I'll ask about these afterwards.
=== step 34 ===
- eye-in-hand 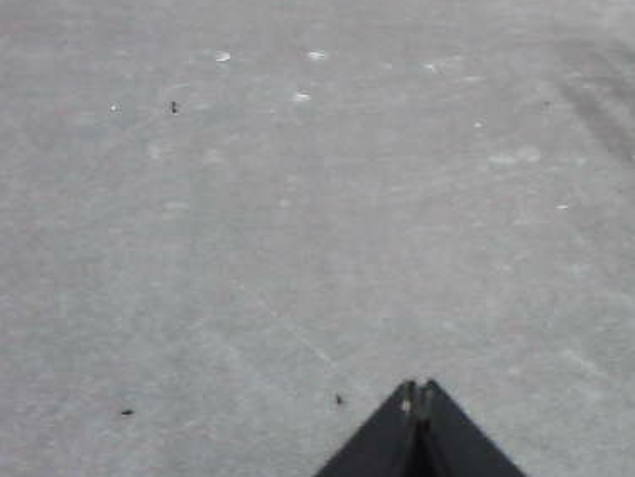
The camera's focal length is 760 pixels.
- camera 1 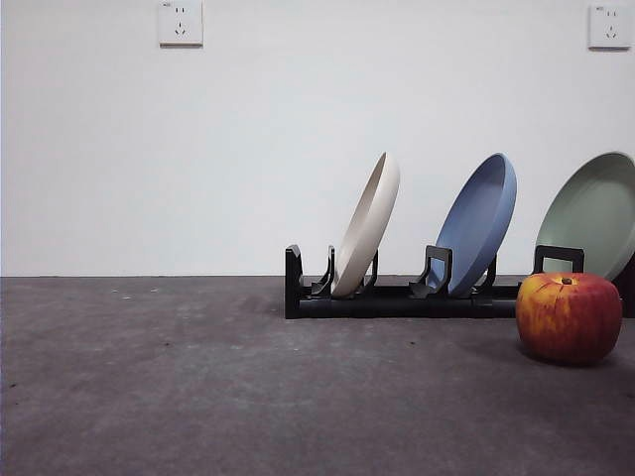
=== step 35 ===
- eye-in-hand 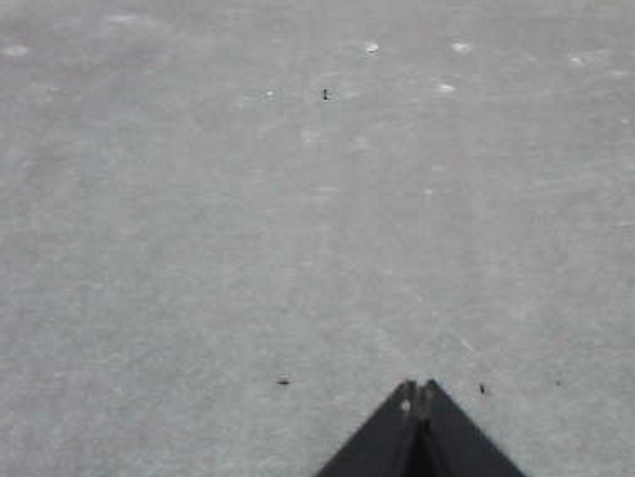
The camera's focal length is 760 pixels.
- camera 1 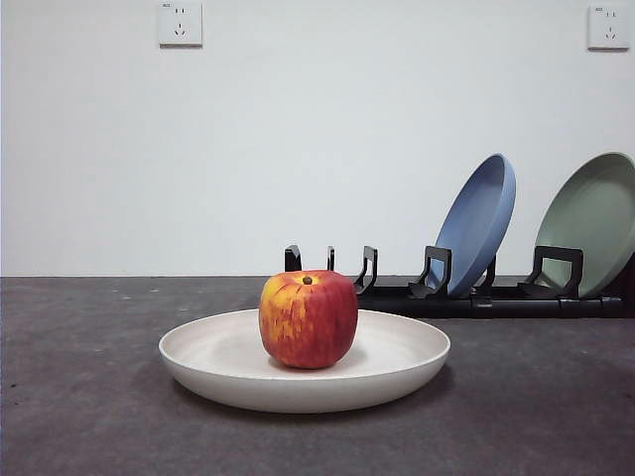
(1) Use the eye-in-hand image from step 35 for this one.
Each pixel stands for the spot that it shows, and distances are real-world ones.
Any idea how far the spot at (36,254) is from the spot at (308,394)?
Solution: approximately 15.1 cm
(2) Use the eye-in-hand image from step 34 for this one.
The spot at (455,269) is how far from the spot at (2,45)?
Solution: approximately 38.0 cm
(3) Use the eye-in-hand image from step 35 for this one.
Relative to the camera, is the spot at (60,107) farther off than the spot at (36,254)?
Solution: yes
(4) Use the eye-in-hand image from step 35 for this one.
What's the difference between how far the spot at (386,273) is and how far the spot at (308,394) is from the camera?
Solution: approximately 5.6 cm
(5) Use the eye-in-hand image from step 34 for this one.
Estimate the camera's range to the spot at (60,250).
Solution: approximately 36.0 cm
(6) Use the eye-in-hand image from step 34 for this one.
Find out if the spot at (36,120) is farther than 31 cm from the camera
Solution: yes
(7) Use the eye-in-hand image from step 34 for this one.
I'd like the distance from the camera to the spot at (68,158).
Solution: approximately 43.1 cm
